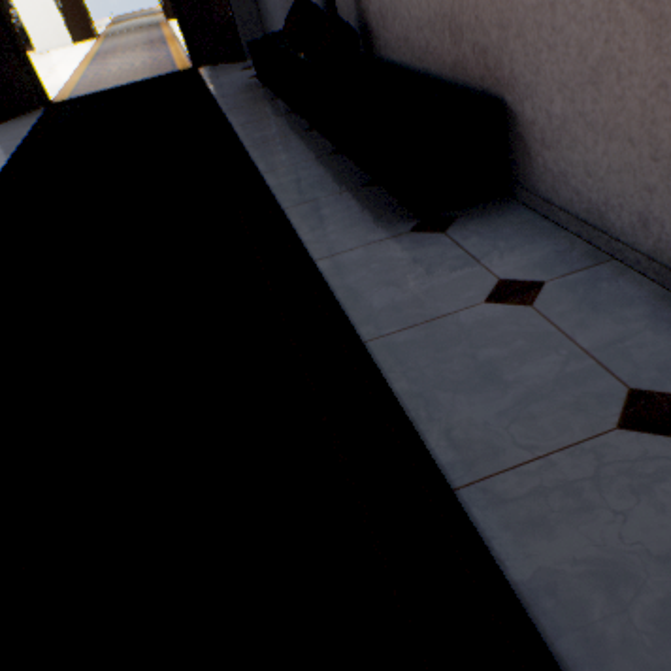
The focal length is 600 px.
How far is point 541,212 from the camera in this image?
2.52 metres

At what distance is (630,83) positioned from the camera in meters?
1.82

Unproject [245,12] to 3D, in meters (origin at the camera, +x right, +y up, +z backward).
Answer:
(-1.00, 3.84, -8.38)

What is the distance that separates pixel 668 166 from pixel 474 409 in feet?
2.99

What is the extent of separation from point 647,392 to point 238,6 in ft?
26.9

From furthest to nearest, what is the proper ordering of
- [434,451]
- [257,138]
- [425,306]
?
[257,138], [425,306], [434,451]

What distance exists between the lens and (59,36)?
18.2 metres

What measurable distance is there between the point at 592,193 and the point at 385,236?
0.88 meters

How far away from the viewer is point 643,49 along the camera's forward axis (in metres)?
1.73

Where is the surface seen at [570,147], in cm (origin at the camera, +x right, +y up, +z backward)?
(85, 65, -222)

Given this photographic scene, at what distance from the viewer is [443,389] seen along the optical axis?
5.48 ft

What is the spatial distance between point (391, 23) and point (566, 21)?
1.86 m

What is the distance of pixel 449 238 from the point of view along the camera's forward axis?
253cm

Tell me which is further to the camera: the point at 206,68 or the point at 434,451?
the point at 206,68

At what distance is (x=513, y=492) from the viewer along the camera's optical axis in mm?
1278

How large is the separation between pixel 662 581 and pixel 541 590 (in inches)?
8.7

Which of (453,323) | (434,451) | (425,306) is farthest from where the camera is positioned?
(425,306)

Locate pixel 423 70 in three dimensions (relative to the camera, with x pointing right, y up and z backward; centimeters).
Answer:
(50, 135, -344)

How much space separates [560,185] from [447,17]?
3.57ft

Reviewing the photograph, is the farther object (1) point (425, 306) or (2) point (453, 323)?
(1) point (425, 306)

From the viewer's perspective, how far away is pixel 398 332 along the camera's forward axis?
1989 mm

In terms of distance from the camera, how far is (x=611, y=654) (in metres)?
0.91
